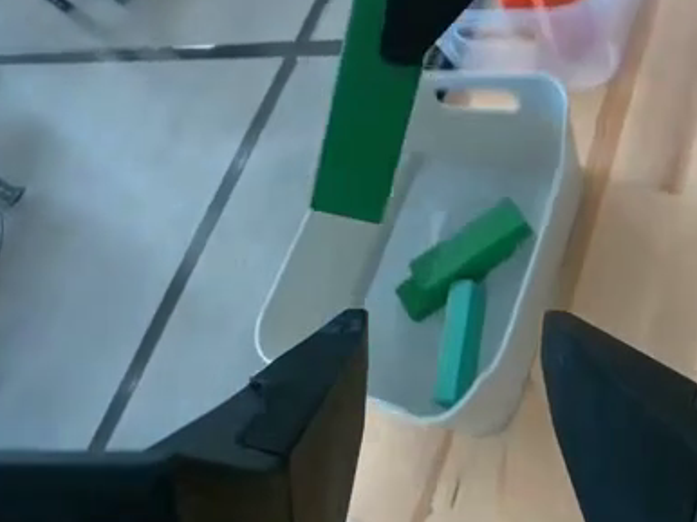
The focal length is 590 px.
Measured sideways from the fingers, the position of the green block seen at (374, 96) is 2.1 cm to the left.
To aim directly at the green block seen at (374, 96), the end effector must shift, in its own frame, up.
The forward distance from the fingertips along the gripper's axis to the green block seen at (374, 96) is 8.2 cm.
